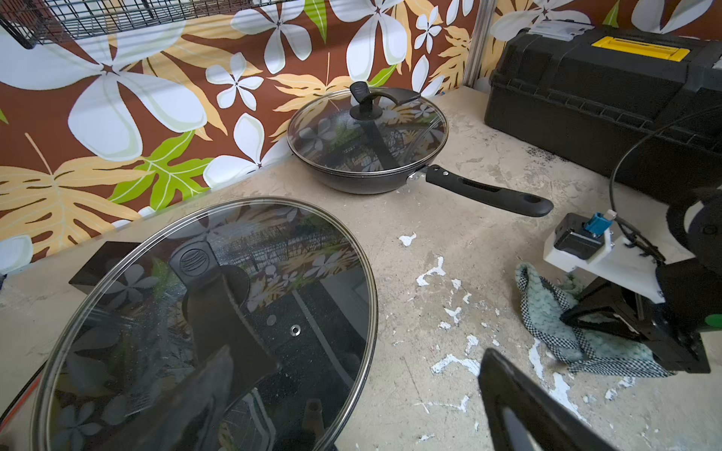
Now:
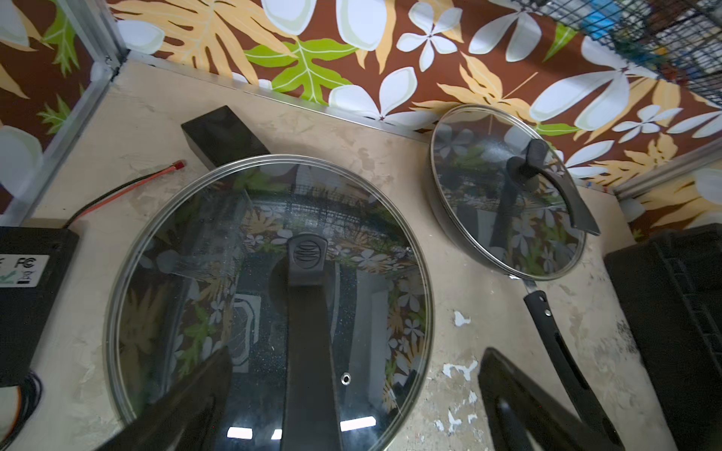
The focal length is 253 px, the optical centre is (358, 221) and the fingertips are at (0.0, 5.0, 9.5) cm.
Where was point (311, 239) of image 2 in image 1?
[191, 248]
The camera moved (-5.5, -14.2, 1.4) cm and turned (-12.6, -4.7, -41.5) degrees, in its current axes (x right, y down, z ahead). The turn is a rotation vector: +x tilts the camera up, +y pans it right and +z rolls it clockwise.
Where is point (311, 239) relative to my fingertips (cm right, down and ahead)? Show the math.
Match in image 1: (191, 248)
Lens distortion: small
Corrected for the turn = (191, 248) rotated by (12.6, 4.7, 41.5) degrees = (253, 86)
Parallax in y = 86 - 239 = -153 px
Pixels from centre = 86 - 221 = -135 px
Depth = (focal length * move down - pixels from centre * move ahead) / parallax = (253 * (-14.2) - (-135) * 1.4) / (-153) = (-3592.6 - (-189)) / (-153) = -3403.6 / (-153) = 22.2 cm
Right of the camera ≈ -4.1 cm
Down from the camera ≈ 1.4 cm
From the fingertips = (right, down, depth) - fingertips = (-4.1, 1.4, 22.2) - (0.0, 5.0, 9.5) = (-4.1, -3.6, 12.7) cm
Between the fingers? no
